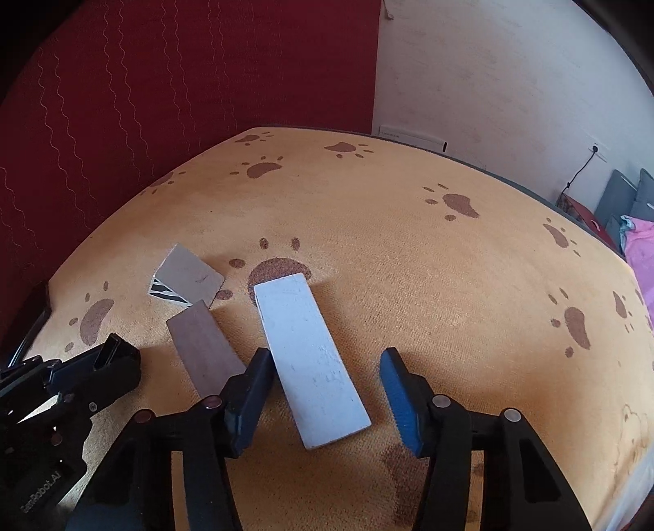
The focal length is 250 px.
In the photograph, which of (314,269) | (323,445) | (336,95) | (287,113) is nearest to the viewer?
(323,445)

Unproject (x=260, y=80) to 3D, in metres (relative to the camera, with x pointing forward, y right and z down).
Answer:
(0.380, -0.143, -0.436)

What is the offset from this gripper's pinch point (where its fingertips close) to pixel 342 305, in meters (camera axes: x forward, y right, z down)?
(0.018, 0.007, -0.027)

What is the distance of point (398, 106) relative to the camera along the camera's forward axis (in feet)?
3.646

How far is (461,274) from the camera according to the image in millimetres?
162

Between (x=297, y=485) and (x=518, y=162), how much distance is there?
1.604m

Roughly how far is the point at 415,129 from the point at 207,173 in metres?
1.353

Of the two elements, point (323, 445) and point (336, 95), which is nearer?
point (323, 445)

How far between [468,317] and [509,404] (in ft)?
0.200

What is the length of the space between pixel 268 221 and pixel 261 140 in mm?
230

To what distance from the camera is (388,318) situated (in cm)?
14.1

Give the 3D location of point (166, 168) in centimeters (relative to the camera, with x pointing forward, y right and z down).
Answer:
(28.9, -24.3, -18.0)

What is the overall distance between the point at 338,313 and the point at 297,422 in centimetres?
6.7

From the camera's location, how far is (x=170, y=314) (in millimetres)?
141

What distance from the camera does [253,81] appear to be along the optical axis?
1.203 feet

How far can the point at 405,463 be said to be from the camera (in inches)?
3.61

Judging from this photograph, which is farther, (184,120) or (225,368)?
(184,120)

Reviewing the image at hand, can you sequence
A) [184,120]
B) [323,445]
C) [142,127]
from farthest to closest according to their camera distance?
[184,120]
[142,127]
[323,445]

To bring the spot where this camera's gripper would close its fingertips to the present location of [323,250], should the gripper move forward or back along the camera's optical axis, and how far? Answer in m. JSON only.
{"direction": "forward", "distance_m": 0.045}

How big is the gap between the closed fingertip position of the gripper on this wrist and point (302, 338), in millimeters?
22

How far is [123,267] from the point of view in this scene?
0.168 metres

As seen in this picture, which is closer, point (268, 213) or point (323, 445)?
point (323, 445)

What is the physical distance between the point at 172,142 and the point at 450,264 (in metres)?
0.398

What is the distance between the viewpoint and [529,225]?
208mm

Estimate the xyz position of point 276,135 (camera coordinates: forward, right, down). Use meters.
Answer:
(0.346, -0.083, -0.245)

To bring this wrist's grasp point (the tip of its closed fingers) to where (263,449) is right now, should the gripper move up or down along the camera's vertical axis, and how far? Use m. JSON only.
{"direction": "down", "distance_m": 0.038}

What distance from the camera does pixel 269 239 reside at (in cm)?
18.2
